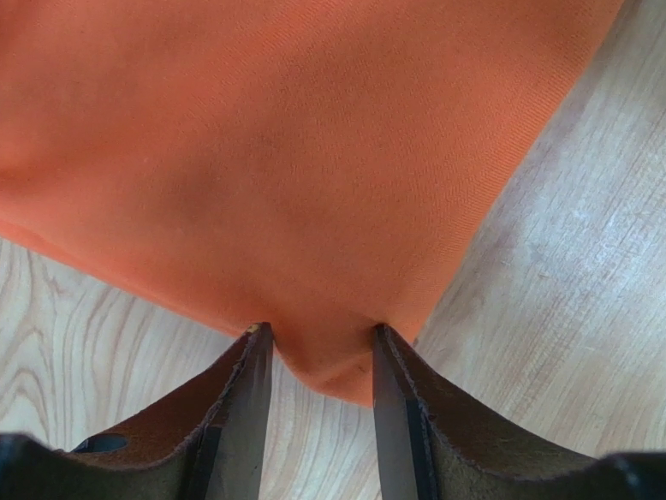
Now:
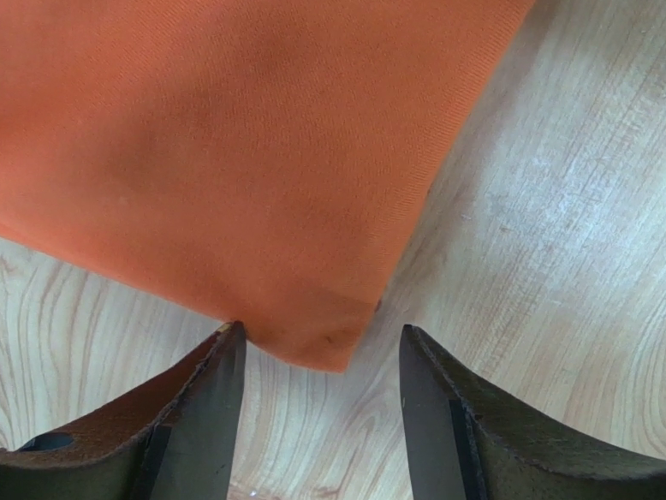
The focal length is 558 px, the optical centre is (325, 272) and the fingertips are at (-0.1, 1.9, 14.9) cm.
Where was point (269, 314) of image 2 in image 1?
[306, 343]
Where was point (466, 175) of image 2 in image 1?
[507, 224]
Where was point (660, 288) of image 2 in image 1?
out of view
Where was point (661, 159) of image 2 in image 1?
out of view
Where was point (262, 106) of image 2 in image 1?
[317, 151]
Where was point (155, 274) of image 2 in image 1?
[200, 299]
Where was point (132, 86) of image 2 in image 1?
[195, 127]
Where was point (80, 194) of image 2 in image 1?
[139, 224]
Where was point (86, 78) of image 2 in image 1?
[152, 117]
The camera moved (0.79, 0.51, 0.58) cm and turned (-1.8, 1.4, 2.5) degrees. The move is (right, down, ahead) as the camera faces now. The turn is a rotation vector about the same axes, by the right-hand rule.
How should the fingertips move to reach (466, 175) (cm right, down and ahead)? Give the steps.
Same point in image 1: (507, 224)
Lens distortion: small
With the camera's turn undone = (507, 224) rotated by (1.8, -1.4, -2.5) degrees = (490, 199)
Shift in x = 490 - 466 = 24 px
Pixels from centre = 490 - 325 = 165 px
Depth = (focal length · move right - pixels from centre · move ahead) / shift = (558 · 0.79 - 165 · 0.58) / 24 = (440.82 - 95.7) / 24 = 345.12 / 24 = 14.4 cm
Right of the camera = (x - centre x) · depth / focal length = (466 - 325) · 14.4 / 558 = 3.6 cm
Down from the camera = (y - centre y) · depth / focal length = (175 - 272) · 14.4 / 558 = -2.5 cm
Offset = (right, down, depth) - fingertips = (3.6, -2.5, 14.4) - (-0.1, 1.9, 14.9) = (3.7, -4.4, -0.5) cm
Between the fingers? no
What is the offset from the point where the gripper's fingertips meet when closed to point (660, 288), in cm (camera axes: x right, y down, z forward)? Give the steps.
Same point in image 1: out of view, so can't triangulate
Estimated depth ≈ 14.5 cm
Right of the camera = (x - centre x) · depth / focal length = (660 - 325) · 14.5 / 558 = 8.7 cm
Down from the camera = (y - centre y) · depth / focal length = (288 - 272) · 14.5 / 558 = 0.4 cm
Offset = (right, down, depth) - fingertips = (8.7, 0.4, 14.5) - (-0.1, 1.9, 14.9) = (8.8, -1.5, -0.4) cm
Between the fingers? no
